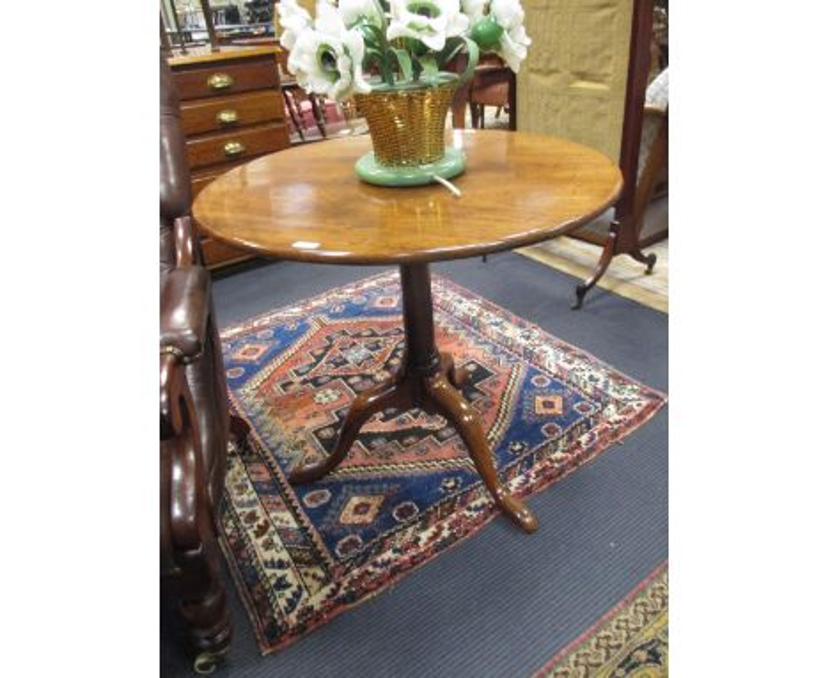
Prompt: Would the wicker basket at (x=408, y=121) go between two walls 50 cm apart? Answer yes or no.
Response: yes

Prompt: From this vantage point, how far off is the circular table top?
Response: roughly 141 cm

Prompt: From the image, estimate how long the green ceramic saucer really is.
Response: roughly 22 cm

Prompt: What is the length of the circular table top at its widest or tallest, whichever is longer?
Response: roughly 80 cm

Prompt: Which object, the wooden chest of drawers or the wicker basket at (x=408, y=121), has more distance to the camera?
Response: the wooden chest of drawers

